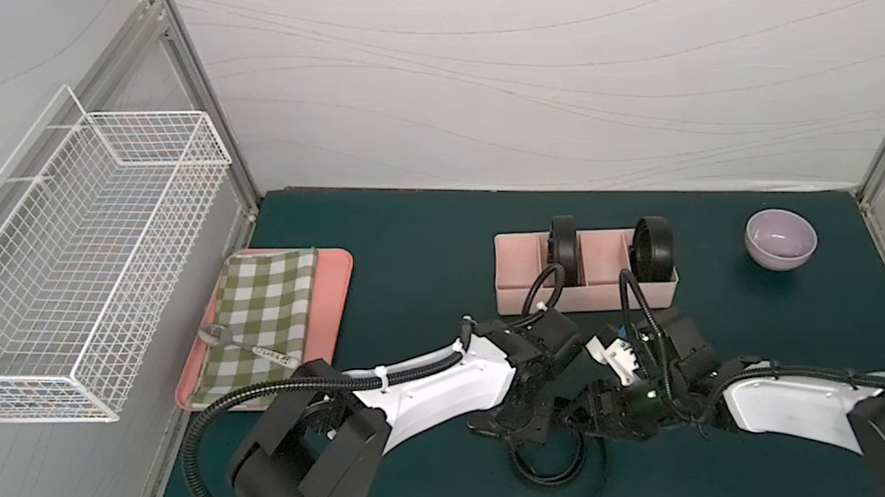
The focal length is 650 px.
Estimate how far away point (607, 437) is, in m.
0.889
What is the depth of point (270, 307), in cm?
106.4
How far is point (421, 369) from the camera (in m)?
0.568
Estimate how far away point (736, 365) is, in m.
0.716
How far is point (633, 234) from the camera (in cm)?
109.0
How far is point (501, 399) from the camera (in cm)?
65.0
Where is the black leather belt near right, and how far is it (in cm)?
(561, 249), 98.5 cm
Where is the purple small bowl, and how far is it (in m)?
(776, 239), 1.138 m
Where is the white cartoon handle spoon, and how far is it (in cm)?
(214, 334), 100.1 cm
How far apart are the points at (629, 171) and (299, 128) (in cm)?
60.4
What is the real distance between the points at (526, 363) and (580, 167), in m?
0.639
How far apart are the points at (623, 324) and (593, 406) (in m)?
0.119
